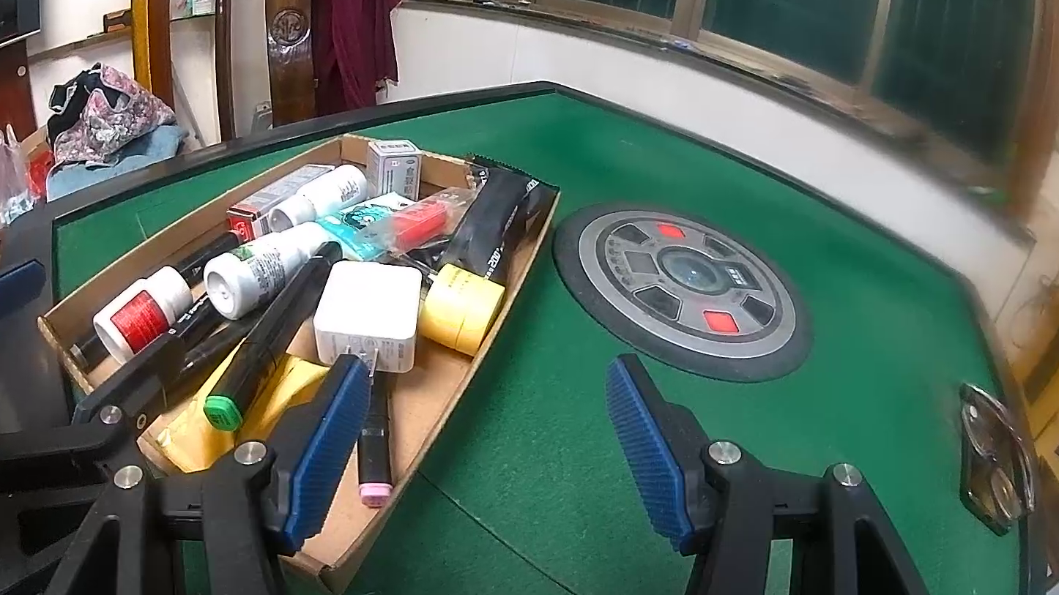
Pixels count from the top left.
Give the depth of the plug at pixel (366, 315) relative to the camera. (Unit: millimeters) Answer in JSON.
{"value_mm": 191}
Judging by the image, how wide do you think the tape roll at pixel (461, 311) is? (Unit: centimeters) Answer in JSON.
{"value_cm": 3.4}
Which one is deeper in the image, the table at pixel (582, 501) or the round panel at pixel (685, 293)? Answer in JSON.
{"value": "round panel"}
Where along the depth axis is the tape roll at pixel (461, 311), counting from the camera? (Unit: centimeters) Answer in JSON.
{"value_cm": 21.2}
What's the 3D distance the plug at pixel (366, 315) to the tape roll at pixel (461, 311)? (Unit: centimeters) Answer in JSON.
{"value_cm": 4.6}
